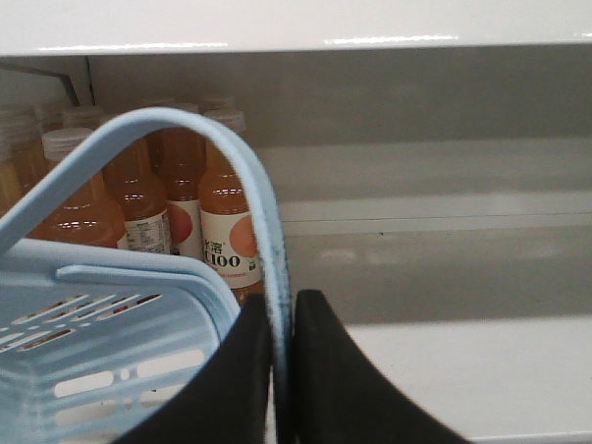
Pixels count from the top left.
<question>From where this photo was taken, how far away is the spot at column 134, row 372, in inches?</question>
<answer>~12.2 inches</answer>
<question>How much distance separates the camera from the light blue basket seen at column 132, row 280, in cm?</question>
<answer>~22.3 centimeters</answer>
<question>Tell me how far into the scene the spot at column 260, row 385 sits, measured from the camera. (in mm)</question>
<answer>~76 millimeters</answer>
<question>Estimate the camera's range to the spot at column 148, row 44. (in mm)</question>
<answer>~201 millimeters</answer>
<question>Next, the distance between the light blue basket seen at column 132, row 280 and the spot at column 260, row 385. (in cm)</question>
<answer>~16.3 centimeters</answer>
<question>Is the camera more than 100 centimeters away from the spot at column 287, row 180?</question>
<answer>No</answer>
